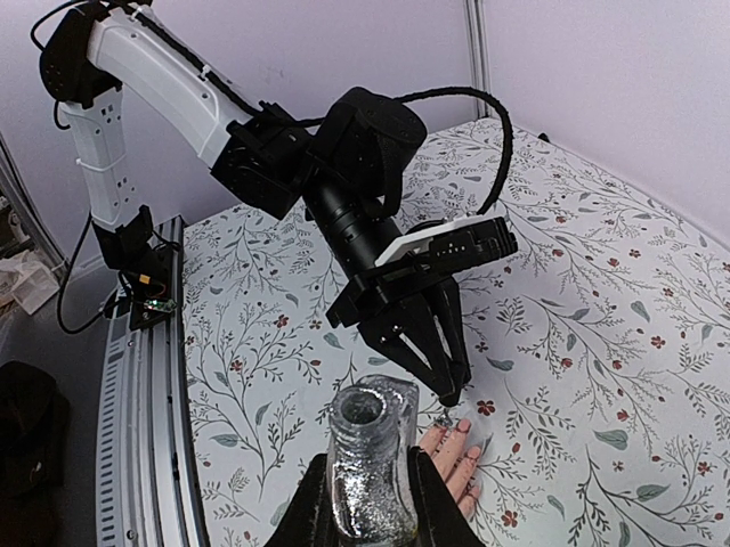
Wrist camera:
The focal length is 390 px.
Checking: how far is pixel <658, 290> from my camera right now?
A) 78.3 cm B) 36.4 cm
B) 36.4 cm
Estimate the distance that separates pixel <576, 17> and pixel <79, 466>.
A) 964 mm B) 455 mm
A) 964 mm
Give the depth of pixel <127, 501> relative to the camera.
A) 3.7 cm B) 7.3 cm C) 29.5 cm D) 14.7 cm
C) 29.5 cm
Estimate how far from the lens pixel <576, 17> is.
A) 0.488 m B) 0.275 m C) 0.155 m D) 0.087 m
A) 0.488 m
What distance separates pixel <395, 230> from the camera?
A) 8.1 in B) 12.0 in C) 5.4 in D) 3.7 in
B) 12.0 in
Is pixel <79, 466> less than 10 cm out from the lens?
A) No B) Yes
A) No
